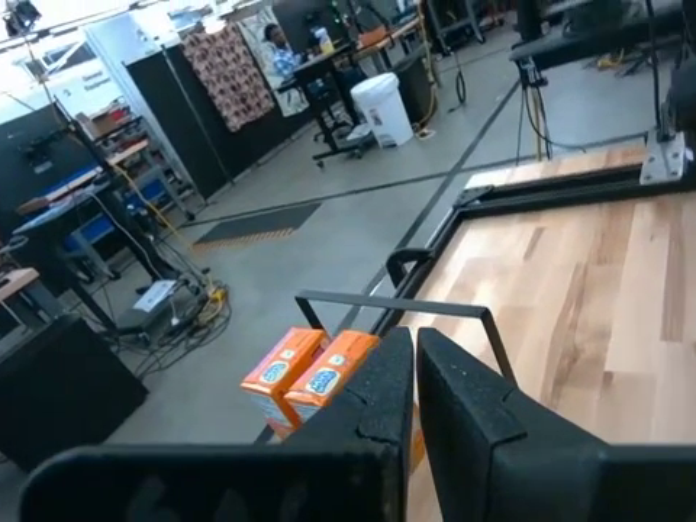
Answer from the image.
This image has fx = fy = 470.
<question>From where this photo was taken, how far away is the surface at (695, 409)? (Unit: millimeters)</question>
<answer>365 mm</answer>
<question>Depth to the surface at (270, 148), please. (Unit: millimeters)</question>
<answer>6152 mm</answer>
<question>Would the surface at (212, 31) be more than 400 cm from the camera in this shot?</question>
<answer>Yes</answer>
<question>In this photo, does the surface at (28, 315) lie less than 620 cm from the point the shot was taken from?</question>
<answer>Yes</answer>
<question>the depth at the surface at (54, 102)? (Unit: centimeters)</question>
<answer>302.7 cm</answer>
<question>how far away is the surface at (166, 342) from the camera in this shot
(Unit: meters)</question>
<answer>3.006 m</answer>
